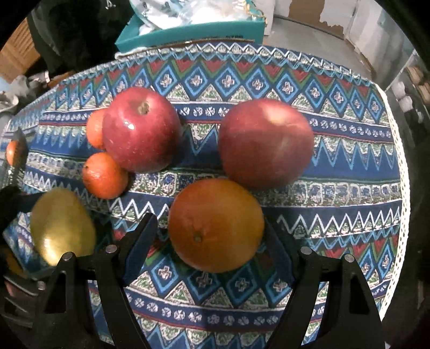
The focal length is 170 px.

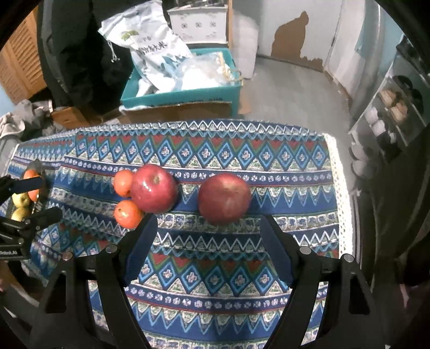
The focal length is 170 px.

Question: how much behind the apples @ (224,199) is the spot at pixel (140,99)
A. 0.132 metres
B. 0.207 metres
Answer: B

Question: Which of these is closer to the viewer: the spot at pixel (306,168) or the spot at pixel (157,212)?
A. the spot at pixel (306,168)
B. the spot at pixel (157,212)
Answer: B

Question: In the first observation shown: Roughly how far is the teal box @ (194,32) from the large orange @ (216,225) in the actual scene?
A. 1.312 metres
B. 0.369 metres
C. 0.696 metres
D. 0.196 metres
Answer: B

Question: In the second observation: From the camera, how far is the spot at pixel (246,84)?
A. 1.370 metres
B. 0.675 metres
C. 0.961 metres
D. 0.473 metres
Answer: C

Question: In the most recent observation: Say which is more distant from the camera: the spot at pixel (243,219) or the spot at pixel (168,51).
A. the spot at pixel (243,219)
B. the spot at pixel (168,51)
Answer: B

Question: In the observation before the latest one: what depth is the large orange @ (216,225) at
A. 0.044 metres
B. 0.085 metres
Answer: B

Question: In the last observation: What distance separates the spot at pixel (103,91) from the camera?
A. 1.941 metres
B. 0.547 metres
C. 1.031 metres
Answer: B

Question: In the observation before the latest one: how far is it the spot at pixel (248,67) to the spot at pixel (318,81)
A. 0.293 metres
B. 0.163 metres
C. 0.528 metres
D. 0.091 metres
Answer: D

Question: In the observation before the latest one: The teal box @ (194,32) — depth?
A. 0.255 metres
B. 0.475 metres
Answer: A

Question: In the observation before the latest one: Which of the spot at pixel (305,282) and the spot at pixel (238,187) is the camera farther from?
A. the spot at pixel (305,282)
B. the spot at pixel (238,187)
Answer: B

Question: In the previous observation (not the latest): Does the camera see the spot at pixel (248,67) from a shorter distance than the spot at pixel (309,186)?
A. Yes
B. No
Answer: B

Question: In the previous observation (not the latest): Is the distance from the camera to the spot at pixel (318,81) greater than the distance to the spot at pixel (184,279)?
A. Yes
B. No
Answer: A

